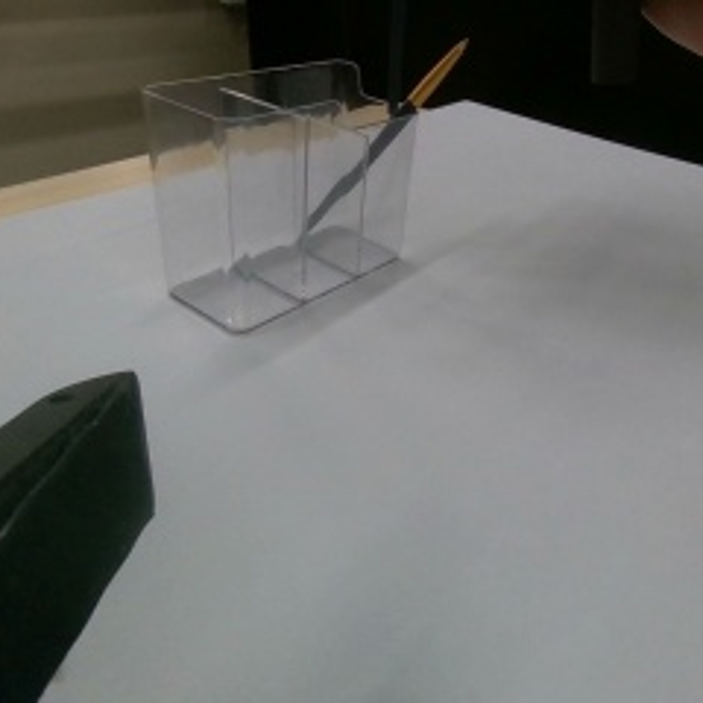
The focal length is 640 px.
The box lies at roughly 282 mm from the camera.
